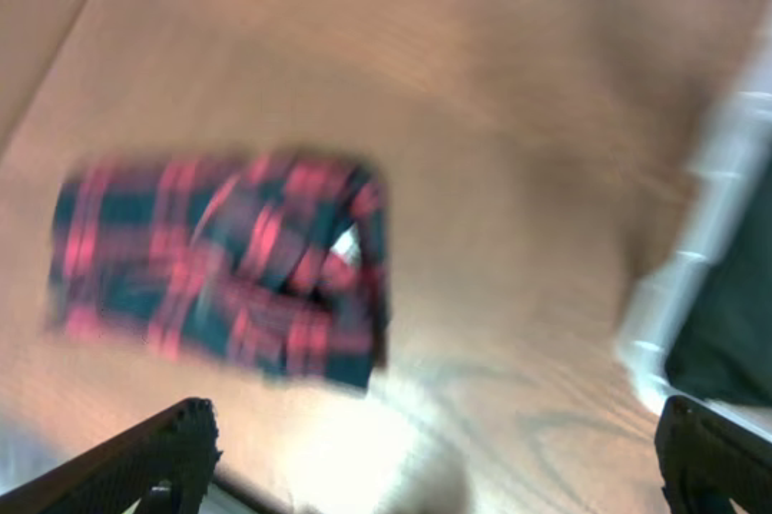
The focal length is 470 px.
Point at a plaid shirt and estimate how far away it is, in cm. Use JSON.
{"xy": [196, 262], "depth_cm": 38.7}
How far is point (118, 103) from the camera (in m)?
0.463
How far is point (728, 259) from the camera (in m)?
0.373
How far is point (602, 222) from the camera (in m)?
0.394
